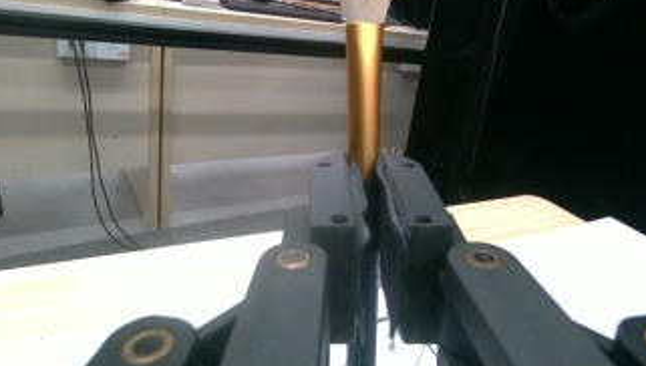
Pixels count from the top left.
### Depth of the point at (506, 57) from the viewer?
1.354m

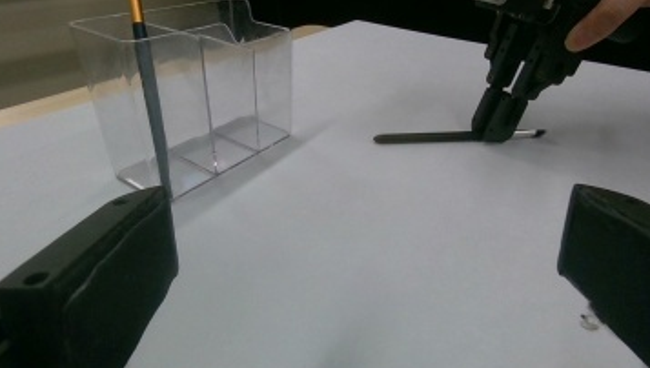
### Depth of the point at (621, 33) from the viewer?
0.293m

